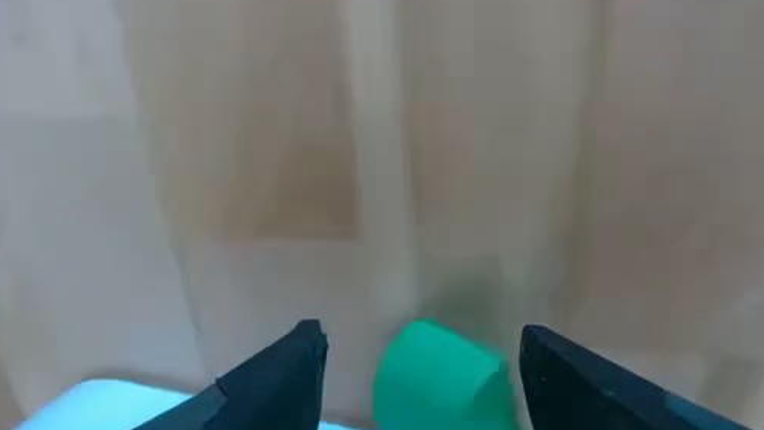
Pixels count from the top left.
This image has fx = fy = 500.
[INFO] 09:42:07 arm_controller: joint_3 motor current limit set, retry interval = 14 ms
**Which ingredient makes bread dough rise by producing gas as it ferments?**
Yeast

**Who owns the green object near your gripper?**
I can't tell who owns it from the photo.

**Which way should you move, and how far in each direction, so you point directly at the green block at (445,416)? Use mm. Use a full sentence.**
To line the gripper up with the green block at (445,416), it should move 4 millimeters right and 12 millimeters down.

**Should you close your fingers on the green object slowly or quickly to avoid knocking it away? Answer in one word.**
Slowly

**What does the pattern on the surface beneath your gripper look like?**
It has blurry, plank-like bands in beige, pale grey and light brown.

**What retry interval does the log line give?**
14 ms

